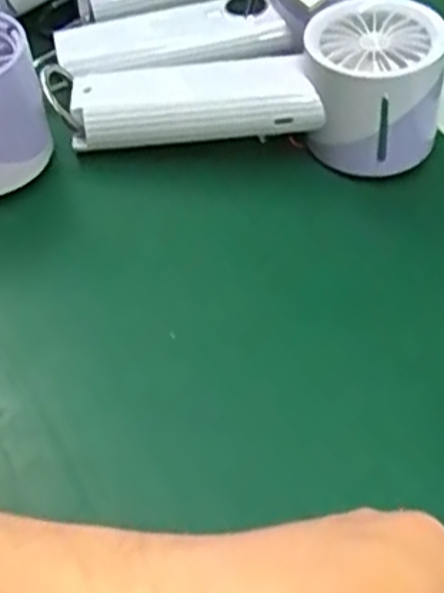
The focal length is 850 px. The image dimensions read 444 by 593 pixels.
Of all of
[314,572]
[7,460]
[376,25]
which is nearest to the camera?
[314,572]

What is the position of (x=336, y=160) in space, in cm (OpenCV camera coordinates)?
(5.4, -6.5, 40.5)

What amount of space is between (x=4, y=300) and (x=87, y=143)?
0.090 metres

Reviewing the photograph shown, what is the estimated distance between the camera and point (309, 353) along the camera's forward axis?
0.348 meters

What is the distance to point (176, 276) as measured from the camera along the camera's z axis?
1.189 ft

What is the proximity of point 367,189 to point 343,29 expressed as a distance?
0.250 feet

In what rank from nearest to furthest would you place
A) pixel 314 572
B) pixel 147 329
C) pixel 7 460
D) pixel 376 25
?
pixel 314 572 → pixel 7 460 → pixel 147 329 → pixel 376 25

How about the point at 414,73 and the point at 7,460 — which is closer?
the point at 7,460

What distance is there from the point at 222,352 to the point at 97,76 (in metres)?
0.153

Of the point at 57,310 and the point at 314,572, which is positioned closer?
the point at 314,572

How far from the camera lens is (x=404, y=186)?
0.411 meters

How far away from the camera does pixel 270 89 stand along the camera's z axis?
1.279 feet

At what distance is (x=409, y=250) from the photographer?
1.276ft

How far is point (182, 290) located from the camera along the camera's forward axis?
14.11 inches

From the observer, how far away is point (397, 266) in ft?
1.259

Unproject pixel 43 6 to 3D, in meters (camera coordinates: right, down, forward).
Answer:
(-0.098, -0.160, 0.454)

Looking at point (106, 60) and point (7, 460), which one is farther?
point (106, 60)

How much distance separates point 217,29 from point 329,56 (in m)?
0.072

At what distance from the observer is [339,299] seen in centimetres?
37.0

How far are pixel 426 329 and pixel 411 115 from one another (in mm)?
96

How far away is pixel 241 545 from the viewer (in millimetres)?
211

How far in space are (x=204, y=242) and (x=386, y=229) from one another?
0.085m

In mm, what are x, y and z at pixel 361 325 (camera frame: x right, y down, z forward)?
(58, 11, 361)
